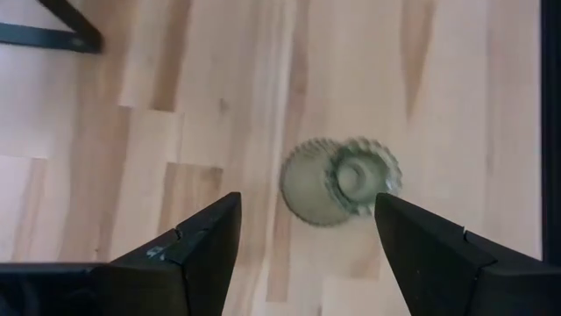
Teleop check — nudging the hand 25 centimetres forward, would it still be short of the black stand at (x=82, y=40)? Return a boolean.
false

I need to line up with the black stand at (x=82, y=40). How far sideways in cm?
17.1 centimetres left

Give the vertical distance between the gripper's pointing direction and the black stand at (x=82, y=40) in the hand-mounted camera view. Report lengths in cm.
6.9 centimetres up

